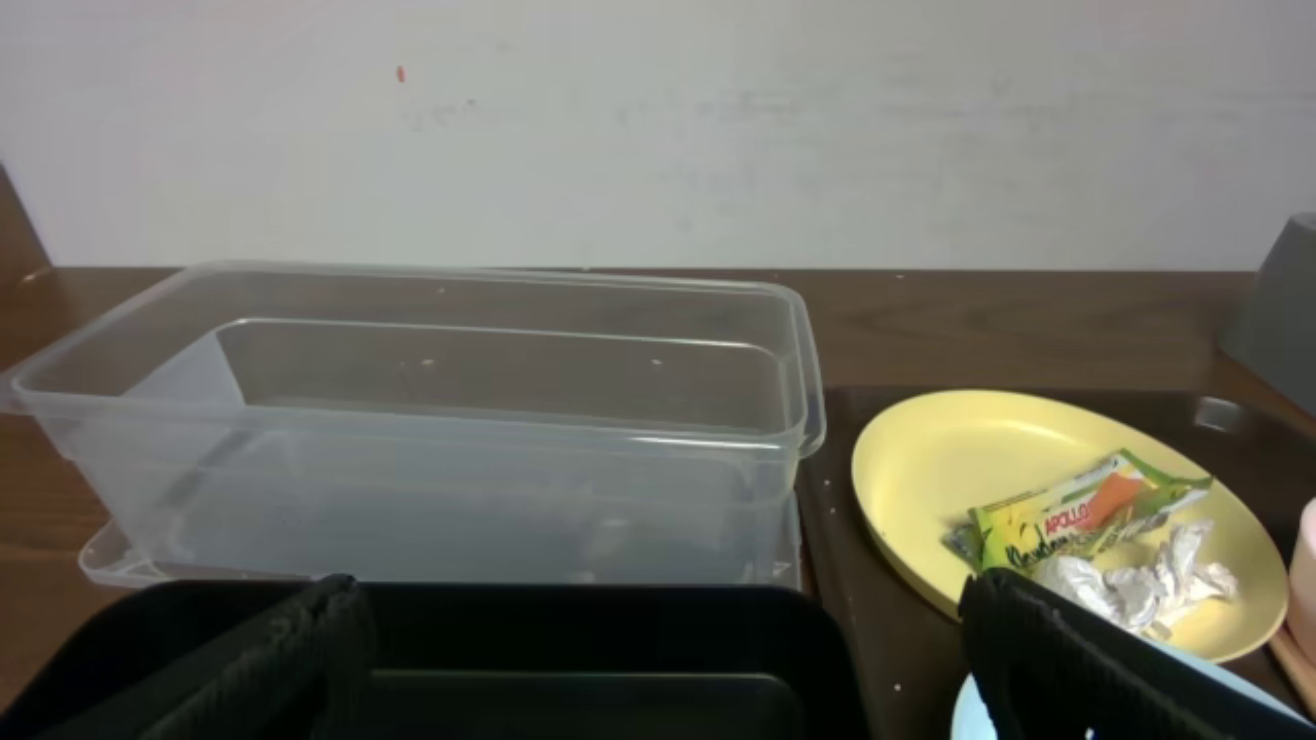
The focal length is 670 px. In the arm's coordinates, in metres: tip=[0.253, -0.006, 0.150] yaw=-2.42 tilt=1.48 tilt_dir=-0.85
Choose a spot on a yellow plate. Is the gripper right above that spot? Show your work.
Yellow plate: pixel (957, 449)
Going straight down, the gripper lands: below the picture
Offset right in the picture ≈ 0.172 m
Offset up in the picture ≈ 0.239 m
Picture right, in the arm's axes = (cos(yaw), sin(yaw)) = (cos(-2.42), sin(-2.42)) = (-0.751, -0.661)
Picture up, in the arm's axes = (-sin(yaw), cos(yaw)) = (0.661, -0.751)
Move = offset right · picture right + offset up · picture up = 0.172 · (-0.751, -0.661) + 0.239 · (0.661, -0.751) = (0.029, -0.293) m
Target = tip + move = (0.253, -0.006) + (0.029, -0.293) = (0.282, -0.299) m
Length of the move = √(0.029² + (-0.293)²) = 0.294 m
Lined up (within 0.02 m)? 0.294 ≥ 0.02, so no
